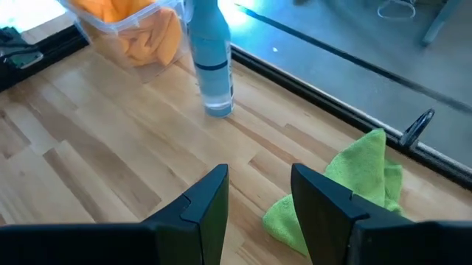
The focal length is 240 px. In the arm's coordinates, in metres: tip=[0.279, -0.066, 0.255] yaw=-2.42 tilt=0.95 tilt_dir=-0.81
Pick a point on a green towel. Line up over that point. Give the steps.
Green towel: at (359, 168)
Spot straight below the gripper: (256, 253)
Gap right in the image: about 0.159 m
Gap up in the image: about 0.113 m
Image right, in the arm's axes = (cos(yaw), sin(yaw)) = (cos(-2.42), sin(-2.42)) = (-0.751, -0.661)
Image up, in the arm's axes = (-sin(yaw), cos(yaw)) = (0.661, -0.751)
Move = gap right * image right + gap up * image up = 0.159 * (-0.751, -0.661) + 0.113 * (0.661, -0.751) = (-0.045, -0.190) m
Goal = tip + move = (0.279, -0.066) + (-0.045, -0.190) = (0.234, -0.256) m
Length of the move = sqrt((-0.045)^2 + (-0.190)^2) = 0.195 m
Lined up before moving (within 0.02 m)? 0.195 >= 0.02, so no
